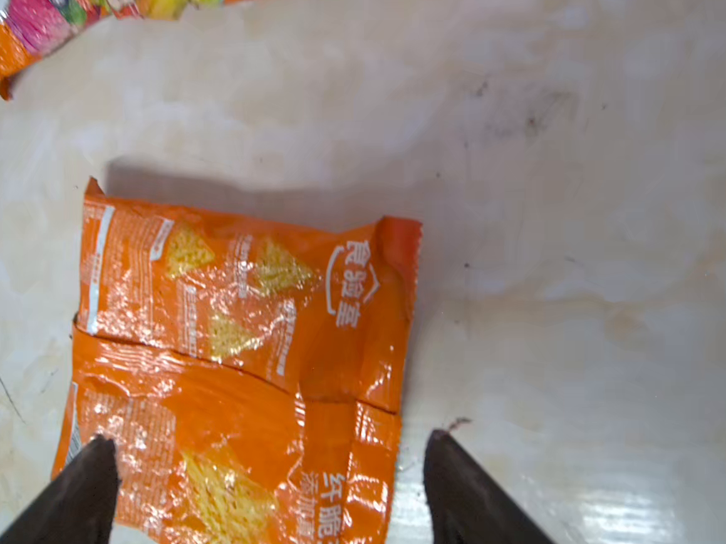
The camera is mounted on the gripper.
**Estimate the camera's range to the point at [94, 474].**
0.081 m

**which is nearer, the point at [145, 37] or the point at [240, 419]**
The point at [240, 419]

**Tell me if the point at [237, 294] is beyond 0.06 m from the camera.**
Yes

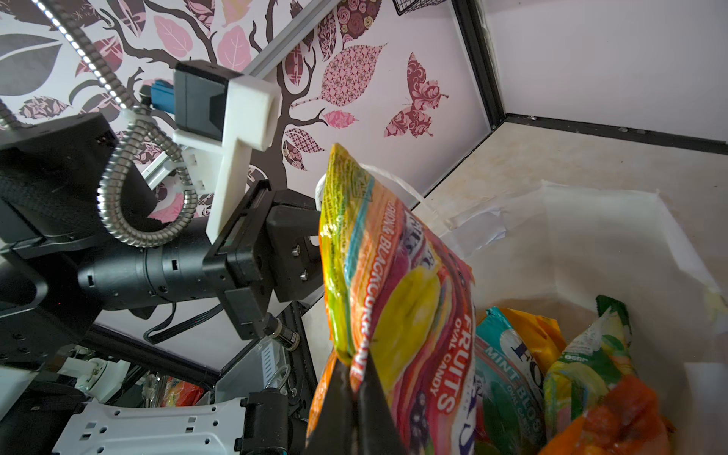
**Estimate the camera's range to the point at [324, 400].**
0.070 m

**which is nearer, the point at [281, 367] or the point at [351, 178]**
The point at [351, 178]

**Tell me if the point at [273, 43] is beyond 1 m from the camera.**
No

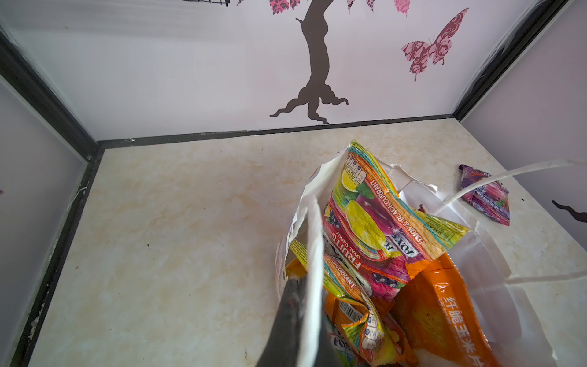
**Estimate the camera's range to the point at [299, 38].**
0.476 m

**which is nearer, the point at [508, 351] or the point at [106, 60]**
The point at [508, 351]

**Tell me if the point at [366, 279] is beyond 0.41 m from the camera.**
No

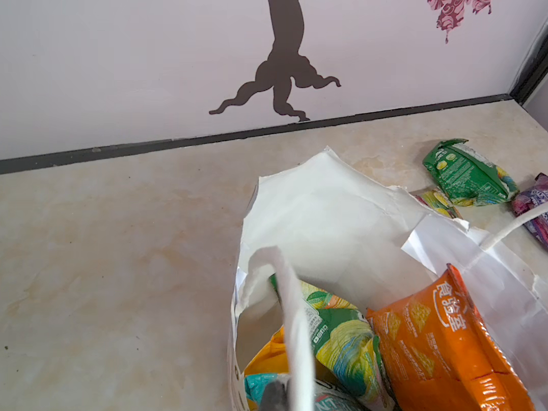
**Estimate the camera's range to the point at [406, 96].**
0.737 m

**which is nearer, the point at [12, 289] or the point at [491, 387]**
The point at [491, 387]

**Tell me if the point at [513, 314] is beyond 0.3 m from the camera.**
No

